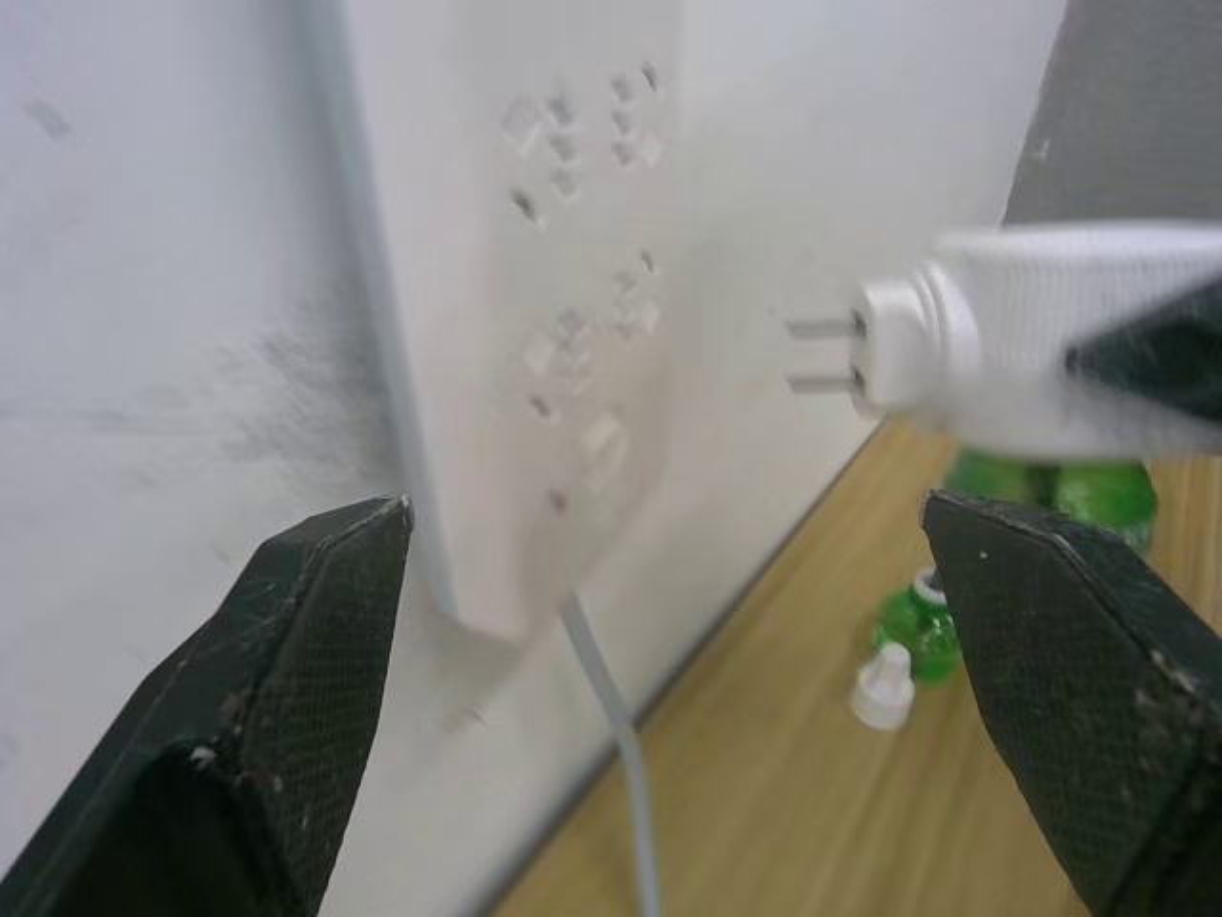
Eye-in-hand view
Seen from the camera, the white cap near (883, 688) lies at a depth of 34 cm.
